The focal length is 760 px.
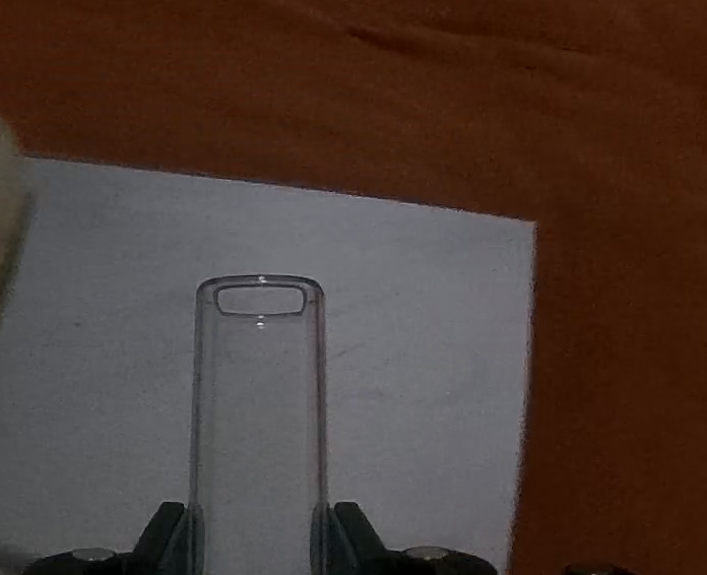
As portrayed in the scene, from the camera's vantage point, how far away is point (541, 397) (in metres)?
0.427

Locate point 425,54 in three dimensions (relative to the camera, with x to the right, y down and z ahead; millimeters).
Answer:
(61, -193, 603)

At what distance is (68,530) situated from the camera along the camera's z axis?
36.0 centimetres

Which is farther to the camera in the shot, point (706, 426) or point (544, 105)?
point (544, 105)

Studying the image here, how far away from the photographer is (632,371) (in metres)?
0.432

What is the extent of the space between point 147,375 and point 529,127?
1.085 ft

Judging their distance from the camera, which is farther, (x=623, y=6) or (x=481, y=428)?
(x=623, y=6)

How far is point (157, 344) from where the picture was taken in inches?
16.87

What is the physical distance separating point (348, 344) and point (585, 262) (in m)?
0.170

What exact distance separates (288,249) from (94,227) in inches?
5.18

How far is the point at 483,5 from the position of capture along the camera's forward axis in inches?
24.95

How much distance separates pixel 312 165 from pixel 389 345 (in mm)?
171

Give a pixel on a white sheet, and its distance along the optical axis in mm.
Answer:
(394,371), 418 mm

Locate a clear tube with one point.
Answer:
(259, 472)

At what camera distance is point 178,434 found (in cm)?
39.6

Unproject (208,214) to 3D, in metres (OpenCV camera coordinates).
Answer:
(-0.093, -0.048, 0.484)

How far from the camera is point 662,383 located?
0.427 metres

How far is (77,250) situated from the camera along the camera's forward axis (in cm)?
46.7
